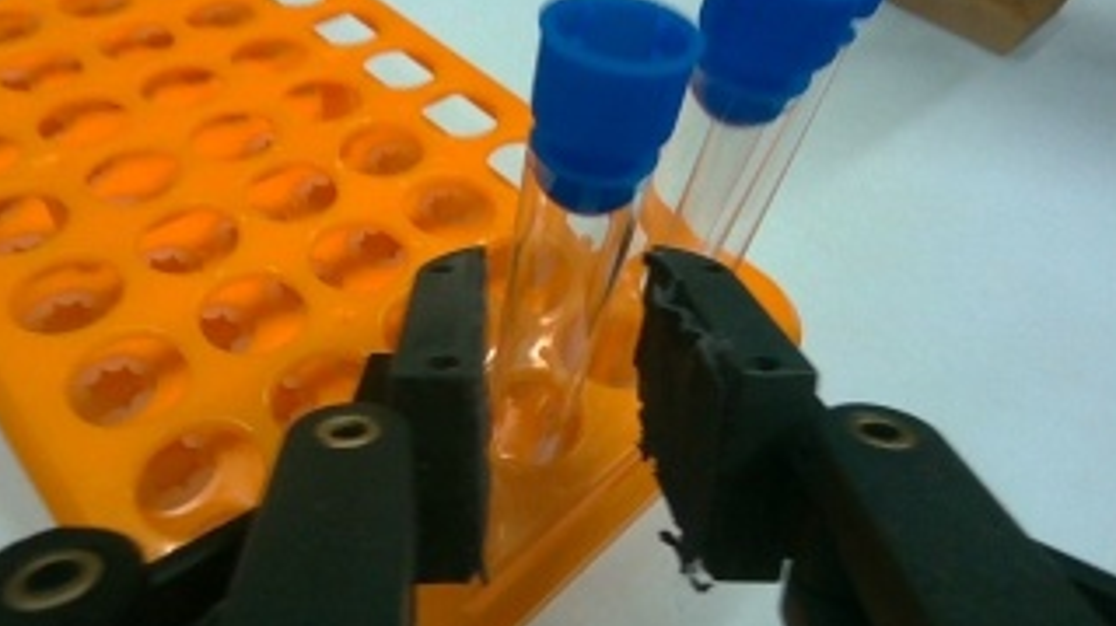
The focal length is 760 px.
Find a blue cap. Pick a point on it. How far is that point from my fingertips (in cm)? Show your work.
Where the fingertips would meet: at (561, 338), depth ≈ 11.4 cm
Blue cap: at (617, 47), depth ≈ 6.7 cm
Forward = object depth − fingertip depth = 6.7 − 11.4 = -4.7 cm
Right of the fingertips ≈ 0.1 cm
Down from the fingertips ≈ -2.9 cm
Distance = √(forward² + right² + down²) = √((-4.7)² + 0.1² + (-2.9)²) = 5.5 cm
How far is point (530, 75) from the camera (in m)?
0.28
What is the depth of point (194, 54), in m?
0.18
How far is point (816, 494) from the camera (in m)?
0.07
